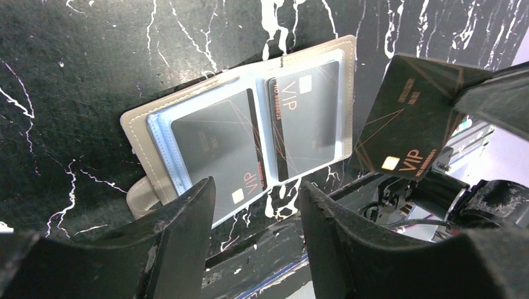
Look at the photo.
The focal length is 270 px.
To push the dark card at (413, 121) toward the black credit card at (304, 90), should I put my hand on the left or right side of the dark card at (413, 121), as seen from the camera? Right.
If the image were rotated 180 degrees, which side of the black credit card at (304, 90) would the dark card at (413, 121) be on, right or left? Left.
